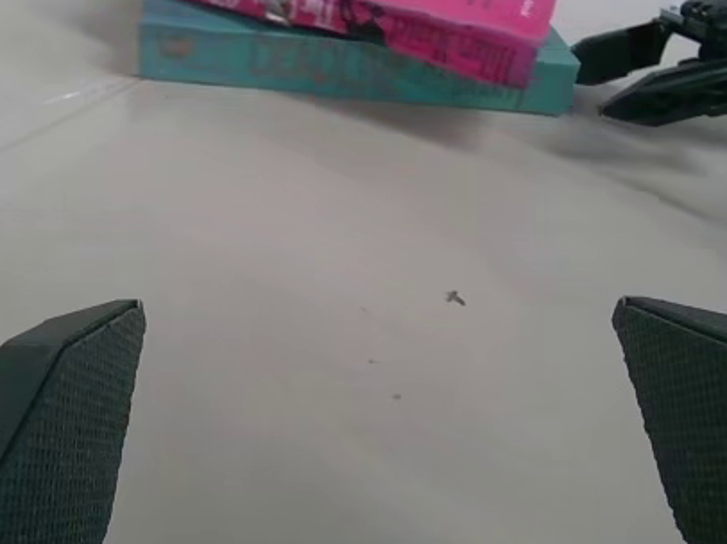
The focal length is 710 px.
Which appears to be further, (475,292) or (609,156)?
(609,156)

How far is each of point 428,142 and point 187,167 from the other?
0.121 m

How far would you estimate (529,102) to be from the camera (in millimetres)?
392

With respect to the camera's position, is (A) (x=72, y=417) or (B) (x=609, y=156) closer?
(A) (x=72, y=417)

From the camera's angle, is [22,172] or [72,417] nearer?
[72,417]

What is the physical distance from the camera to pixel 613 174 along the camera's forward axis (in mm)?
360

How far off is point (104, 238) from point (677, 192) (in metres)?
0.271

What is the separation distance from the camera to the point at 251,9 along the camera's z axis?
14.09 inches

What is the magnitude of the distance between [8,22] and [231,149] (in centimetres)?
16.5

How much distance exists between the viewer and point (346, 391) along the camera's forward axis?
0.739ft

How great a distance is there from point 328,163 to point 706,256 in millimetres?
172

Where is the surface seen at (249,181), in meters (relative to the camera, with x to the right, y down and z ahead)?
(-0.049, -0.039, 0.300)

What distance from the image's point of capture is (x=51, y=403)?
6.8 cm

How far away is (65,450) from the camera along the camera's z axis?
7.1cm

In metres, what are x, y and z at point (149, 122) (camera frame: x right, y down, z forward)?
(-0.099, -0.069, 0.321)

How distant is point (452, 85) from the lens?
0.381 metres

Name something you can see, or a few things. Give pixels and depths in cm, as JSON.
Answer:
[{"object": "thinner teal book", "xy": [351, 59], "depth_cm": 36.5}]

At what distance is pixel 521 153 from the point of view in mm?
360
